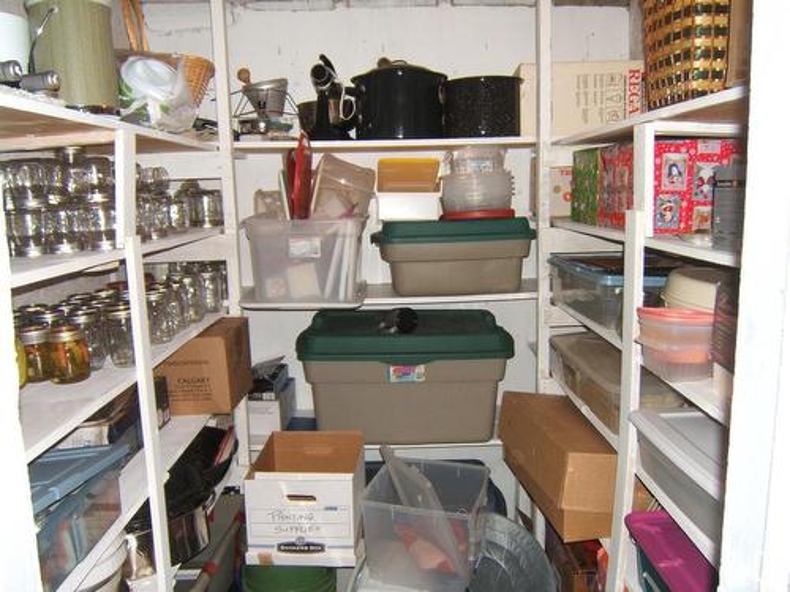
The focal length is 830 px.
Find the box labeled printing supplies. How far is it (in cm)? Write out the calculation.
Position in the image: (305, 499)
Edge pixels: (286, 564), (326, 431)
Apparent span = √((326 - 286)² + (564 - 431)²) = 139 px
Real span ≈ 40.7 cm
Depth = focal length · real span / apparent span = 830 · 40.7 / 139 = 243.0 cm
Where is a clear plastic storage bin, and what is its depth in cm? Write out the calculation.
Position in the image: (305, 259)
Edge pixels: (250, 254), (357, 264)
Apparent span = √((357 - 250)² + (264 - 254)²) = 107 px
Real span ≈ 33.6 cm
Depth = focal length · real span / apparent span = 830 · 33.6 / 107 = 260.6 cm
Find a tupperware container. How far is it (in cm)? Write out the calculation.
Position in the image: (406, 373)
Edge pixels: (304, 367), (501, 378)
Apparent span = √((501 - 304)² + (378 - 367)²) = 197 px
Real span ≈ 63.5 cm
Depth = focal length · real span / apparent span = 830 · 63.5 / 197 = 267.5 cm
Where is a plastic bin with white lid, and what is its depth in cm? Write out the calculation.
Position in the image: (684, 461)
Edge pixels: (661, 412), (718, 539)
Apparent span = √((718 - 661)² + (539 - 412)²) = 139 px
Real span ≈ 30.8 cm
Depth = focal length · real span / apparent span = 830 · 30.8 / 139 = 183.9 cm
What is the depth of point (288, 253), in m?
2.57
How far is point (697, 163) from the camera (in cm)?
200.0
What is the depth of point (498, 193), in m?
2.68
